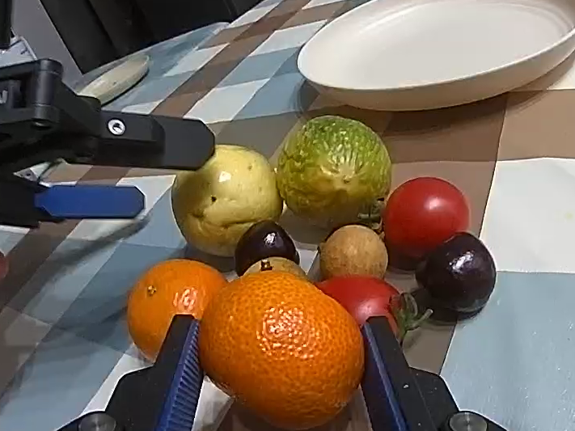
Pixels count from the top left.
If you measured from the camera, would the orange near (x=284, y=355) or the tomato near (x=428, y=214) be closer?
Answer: The orange.
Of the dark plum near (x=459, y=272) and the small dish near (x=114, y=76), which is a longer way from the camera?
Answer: The small dish.
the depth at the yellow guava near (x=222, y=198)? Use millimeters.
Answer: 193 mm.
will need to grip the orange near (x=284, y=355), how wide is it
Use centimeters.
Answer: 4.0 cm.
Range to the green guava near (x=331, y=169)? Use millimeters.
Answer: 180 mm.
